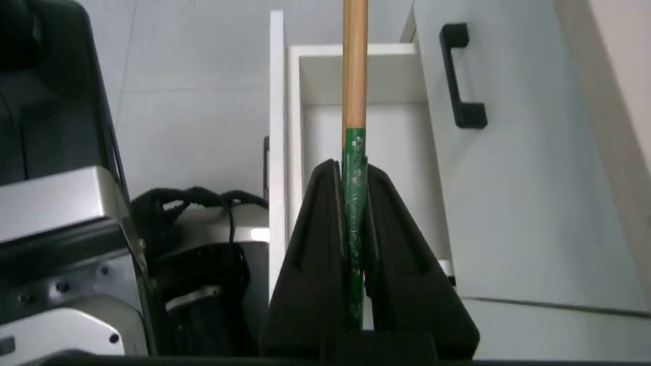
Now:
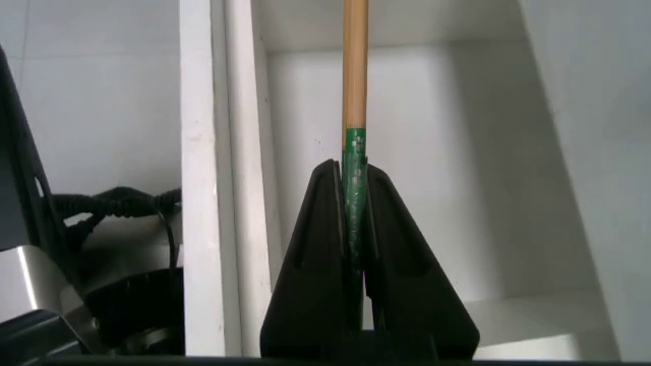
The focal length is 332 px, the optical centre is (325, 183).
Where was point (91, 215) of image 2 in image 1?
[182, 202]
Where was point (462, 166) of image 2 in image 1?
[427, 178]
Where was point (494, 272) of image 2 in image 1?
[443, 246]
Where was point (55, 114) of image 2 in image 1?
[145, 131]
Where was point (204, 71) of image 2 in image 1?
[283, 127]
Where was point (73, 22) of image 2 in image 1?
[161, 63]
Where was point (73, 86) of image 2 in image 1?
[159, 111]
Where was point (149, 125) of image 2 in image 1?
[212, 141]
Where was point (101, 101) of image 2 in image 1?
[179, 122]
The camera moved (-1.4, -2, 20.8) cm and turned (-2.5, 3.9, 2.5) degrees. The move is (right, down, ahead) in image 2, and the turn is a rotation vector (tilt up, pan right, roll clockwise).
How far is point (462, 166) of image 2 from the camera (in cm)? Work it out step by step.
Match in image 1: (427, 178)
Lens distortion: small
Corrected for the turn = (427, 178) rotated by (2.5, -3.9, -2.5) degrees = (402, 160)
Parallax in x = 402 - 462 = -60 px
Pixels from centre = 402 - 325 = 77 px
Depth = (focal length * move right - pixels from centre * move ahead) / parallax = (332 * (-1.4) - 77 * 20.8) / (-60) = (-464.8 - 1601.6) / (-60) = -2066.4 / (-60) = 34.4 cm
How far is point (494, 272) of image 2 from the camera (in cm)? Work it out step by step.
Match in image 1: (443, 246)
Lens distortion: small
Corrected for the turn = (443, 246) rotated by (2.5, -3.9, -2.5) degrees = (420, 225)
Parallax in x = 420 - 494 = -74 px
Pixels from centre = 420 - 325 = 95 px
Depth = (focal length * move right - pixels from centre * move ahead) / parallax = (332 * (-1.4) - 95 * 20.8) / (-74) = (-464.8 - 1976) / (-74) = -2440.8 / (-74) = 33.0 cm
